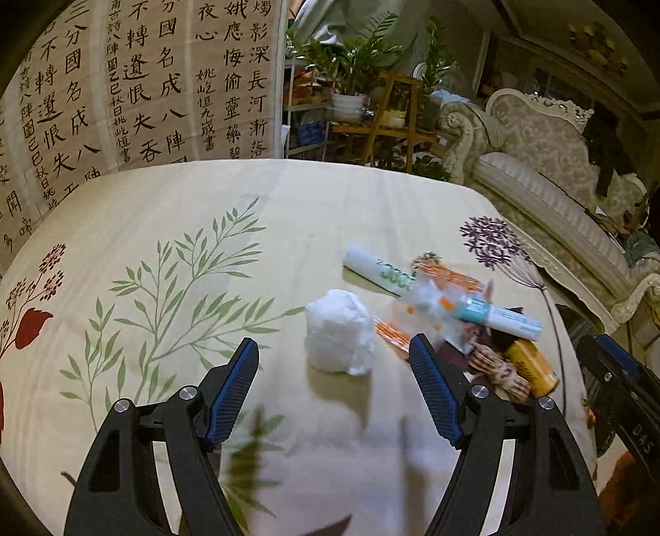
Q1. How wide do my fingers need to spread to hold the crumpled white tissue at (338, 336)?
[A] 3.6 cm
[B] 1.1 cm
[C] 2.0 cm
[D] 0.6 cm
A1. [A] 3.6 cm

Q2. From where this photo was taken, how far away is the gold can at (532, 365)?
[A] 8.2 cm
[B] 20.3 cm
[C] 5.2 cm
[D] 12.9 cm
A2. [D] 12.9 cm

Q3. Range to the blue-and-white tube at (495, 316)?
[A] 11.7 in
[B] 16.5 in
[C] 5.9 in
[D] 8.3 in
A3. [C] 5.9 in

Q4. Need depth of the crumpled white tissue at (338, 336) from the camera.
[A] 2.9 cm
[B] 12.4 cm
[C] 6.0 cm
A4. [B] 12.4 cm

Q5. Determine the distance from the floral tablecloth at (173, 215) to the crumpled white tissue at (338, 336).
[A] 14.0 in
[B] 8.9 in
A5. [B] 8.9 in

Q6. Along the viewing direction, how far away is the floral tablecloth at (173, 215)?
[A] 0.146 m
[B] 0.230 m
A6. [B] 0.230 m

